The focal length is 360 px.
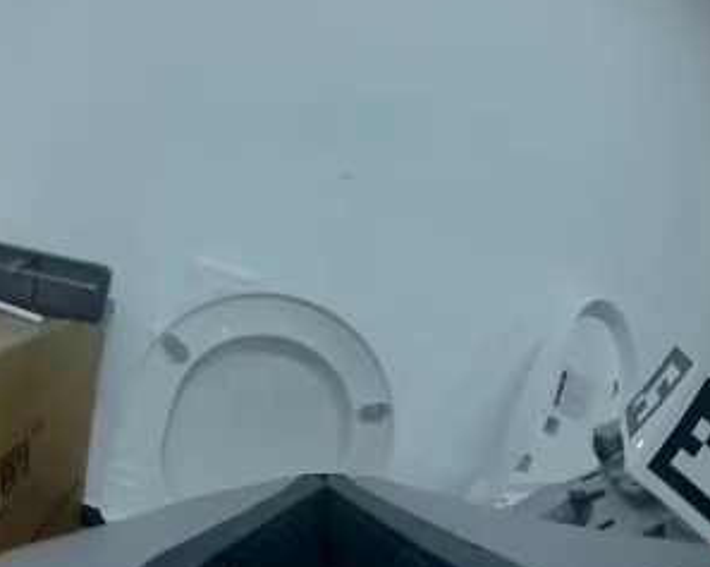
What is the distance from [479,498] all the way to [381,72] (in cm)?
96.5

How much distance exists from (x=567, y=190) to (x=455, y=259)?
0.363 meters

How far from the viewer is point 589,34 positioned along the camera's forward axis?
2.658 ft

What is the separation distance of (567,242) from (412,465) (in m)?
0.673

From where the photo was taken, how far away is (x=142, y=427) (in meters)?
0.394

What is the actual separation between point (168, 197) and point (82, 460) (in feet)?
2.121

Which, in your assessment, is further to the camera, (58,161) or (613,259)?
(613,259)

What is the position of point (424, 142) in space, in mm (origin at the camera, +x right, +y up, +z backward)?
(150, 300, -743)

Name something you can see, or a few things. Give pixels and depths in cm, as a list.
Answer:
- lid (264,400): 44.3 cm

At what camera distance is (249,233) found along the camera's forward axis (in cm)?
68.5

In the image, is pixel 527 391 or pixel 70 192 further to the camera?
pixel 527 391

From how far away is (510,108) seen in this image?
30.64 inches

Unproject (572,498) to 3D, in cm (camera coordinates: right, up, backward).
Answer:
(14.4, -13.7, -19.7)

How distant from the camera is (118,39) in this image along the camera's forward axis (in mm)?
579

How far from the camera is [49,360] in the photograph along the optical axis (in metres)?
0.452

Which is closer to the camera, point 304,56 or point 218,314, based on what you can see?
point 218,314

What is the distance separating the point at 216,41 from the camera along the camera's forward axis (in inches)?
24.73

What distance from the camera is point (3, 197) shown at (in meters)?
0.549
